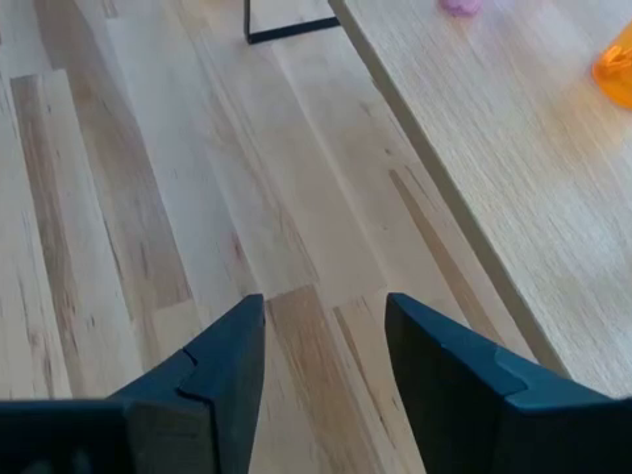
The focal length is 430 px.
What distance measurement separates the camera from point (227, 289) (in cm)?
29.6

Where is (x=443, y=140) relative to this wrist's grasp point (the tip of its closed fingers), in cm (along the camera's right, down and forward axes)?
(5.1, -6.1, 8.3)

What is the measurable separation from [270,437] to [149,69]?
310 mm

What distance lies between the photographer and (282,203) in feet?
1.083

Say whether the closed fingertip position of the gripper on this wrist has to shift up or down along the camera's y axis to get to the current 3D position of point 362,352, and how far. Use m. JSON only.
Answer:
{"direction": "down", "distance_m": 0.060}

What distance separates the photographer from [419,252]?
1.088ft

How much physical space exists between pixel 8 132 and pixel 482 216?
0.344 meters

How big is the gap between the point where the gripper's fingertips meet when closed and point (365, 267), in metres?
0.212

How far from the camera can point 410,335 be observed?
0.091 metres

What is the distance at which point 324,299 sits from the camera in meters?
0.305

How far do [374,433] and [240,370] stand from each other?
232mm

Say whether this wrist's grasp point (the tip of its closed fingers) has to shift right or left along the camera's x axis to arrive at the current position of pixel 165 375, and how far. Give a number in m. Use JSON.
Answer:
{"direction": "left", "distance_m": 0.027}

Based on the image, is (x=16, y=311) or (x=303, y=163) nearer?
(x=16, y=311)

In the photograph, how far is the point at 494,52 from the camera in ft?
0.724

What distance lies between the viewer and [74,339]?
0.874 feet

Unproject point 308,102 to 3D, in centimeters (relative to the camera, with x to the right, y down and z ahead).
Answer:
(-0.7, -11.7, 37.4)

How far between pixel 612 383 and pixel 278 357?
0.602 ft

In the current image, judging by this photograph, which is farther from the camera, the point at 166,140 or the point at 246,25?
the point at 246,25

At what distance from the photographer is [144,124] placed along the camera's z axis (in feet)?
1.113

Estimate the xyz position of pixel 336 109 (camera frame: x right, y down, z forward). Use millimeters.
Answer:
(17, -111, 376)

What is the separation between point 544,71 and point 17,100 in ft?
1.220

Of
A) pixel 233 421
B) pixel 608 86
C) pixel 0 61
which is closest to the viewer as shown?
pixel 233 421

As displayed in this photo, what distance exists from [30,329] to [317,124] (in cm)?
26.2

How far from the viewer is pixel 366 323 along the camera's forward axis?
0.303 m

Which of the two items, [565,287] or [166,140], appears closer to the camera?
[565,287]

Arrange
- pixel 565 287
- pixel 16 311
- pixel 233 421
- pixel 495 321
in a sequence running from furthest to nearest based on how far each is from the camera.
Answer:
1. pixel 495 321
2. pixel 16 311
3. pixel 565 287
4. pixel 233 421

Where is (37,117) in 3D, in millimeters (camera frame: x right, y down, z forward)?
(-221, -95, 327)
